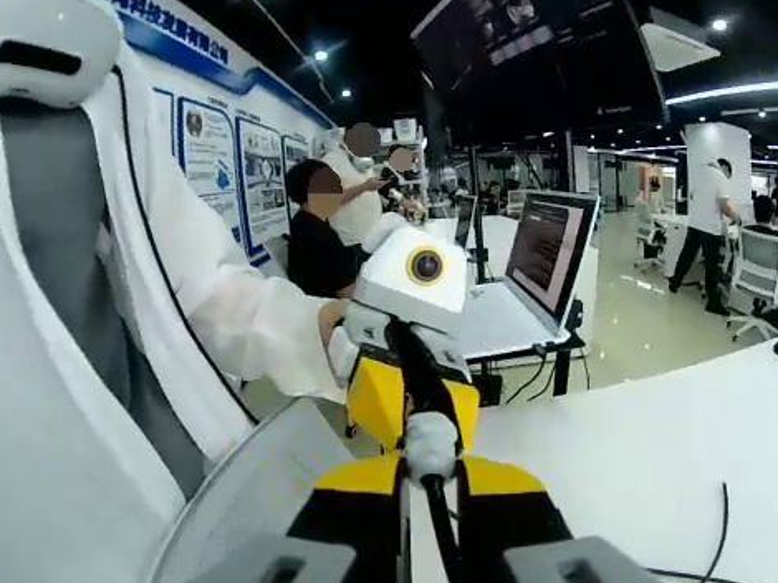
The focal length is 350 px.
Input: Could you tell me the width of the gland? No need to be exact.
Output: Around 2 centimeters
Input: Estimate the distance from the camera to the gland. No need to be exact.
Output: Around 12 centimeters
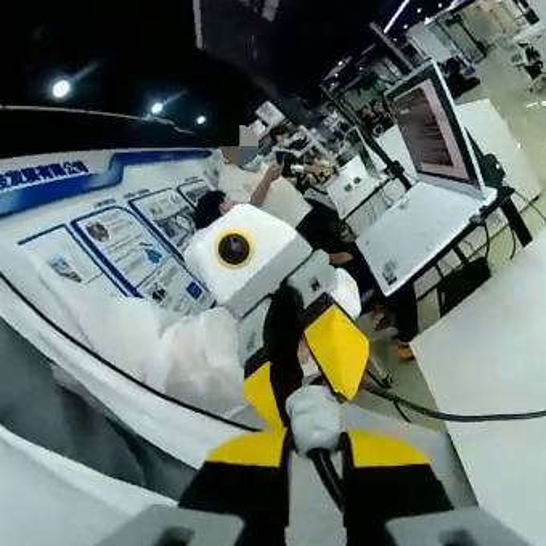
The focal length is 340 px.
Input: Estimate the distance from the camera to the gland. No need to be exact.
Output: Around 12 centimeters
